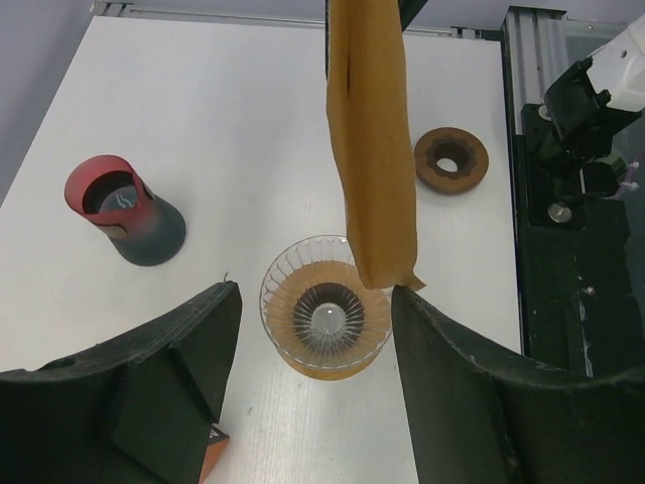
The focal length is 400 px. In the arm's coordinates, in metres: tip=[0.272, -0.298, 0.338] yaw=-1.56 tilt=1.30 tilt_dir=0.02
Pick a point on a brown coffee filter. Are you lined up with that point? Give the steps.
Brown coffee filter: at (366, 88)
Spot straight below the gripper: (328, 354)
Error right in the picture: about 0.019 m
Error up in the picture: about 0.049 m
Picture right, in the arm's axes = (cos(yaw), sin(yaw)) = (cos(-1.56), sin(-1.56)) = (0.011, -1.000)
Picture up, in the arm's axes = (-sin(yaw), cos(yaw)) = (1.000, 0.011)
Move = error right * picture right + error up * picture up = 0.019 * (0.011, -1.000) + 0.049 * (1.000, 0.011) = (0.049, -0.018) m
Target = tip + move = (0.272, -0.298) + (0.049, -0.018) = (0.321, -0.316) m
Length of the move = sqrt(0.049^2 + (-0.018)^2) = 0.052 m
Lined up (within 0.02 m)? 0.052 >= 0.02, so no
